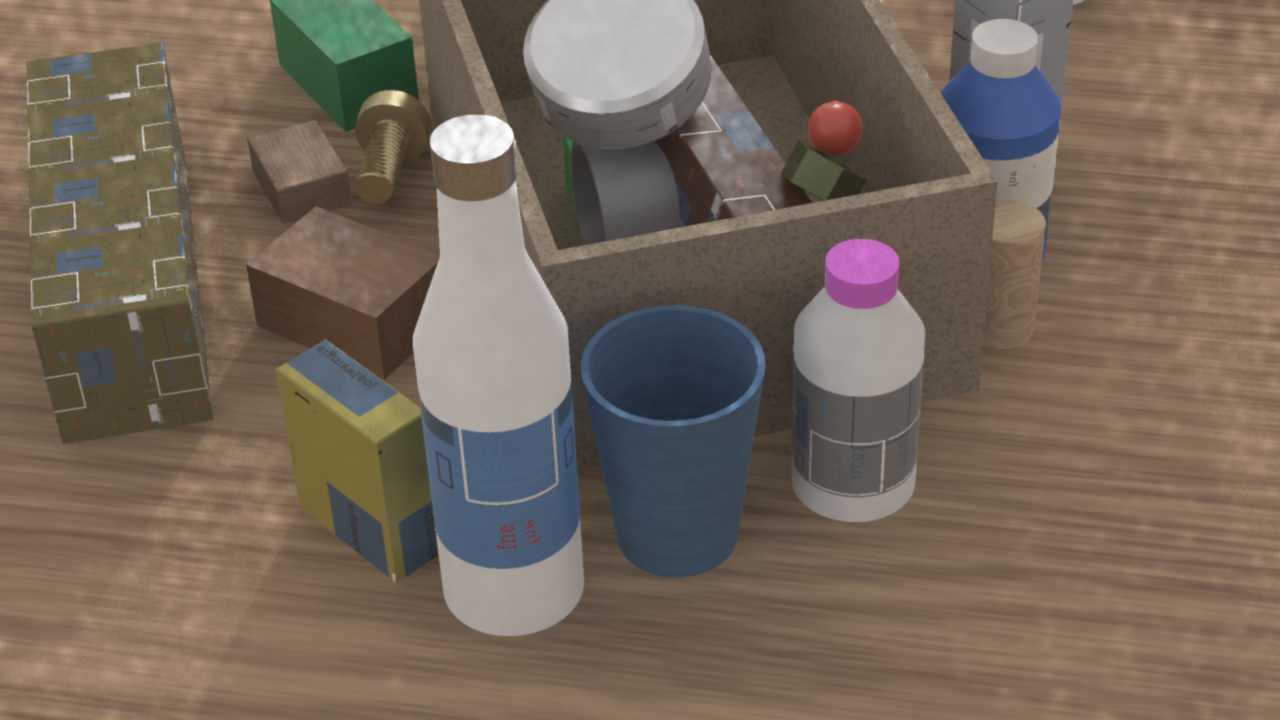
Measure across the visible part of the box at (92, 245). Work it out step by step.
Real span ≈ 7.4 cm
Edge pixels: (30, 252), (192, 234)
Span in the image = √((192 - 30)² + (252 - 234)²) = 163 px
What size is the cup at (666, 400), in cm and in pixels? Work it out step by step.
Real span ≈ 11.4 cm
Edge pixels: (640, 568), (682, 306)
Span in the image = √((682 - 640)² + (568 - 306)²) = 265 px
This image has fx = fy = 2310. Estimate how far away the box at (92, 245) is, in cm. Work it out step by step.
Distance from the camera = focal length · real span / span in the image = 2310 · 7.4 / 163 = 104.9 cm
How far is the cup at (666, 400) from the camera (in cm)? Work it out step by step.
Distance from the camera = focal length · real span / span in the image = 2310 · 11.4 / 265 = 99.4 cm
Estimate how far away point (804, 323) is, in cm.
96.4
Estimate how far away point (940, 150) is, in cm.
102.8
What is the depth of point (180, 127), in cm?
124.8
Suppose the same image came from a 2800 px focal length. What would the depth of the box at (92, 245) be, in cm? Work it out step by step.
Distance from the camera = focal length · real span / span in the image = 2800 · 7.4 / 163 = 127.1 cm
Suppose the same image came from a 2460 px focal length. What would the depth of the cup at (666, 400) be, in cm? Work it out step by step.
Distance from the camera = focal length · real span / span in the image = 2460 · 11.4 / 265 = 105.8 cm
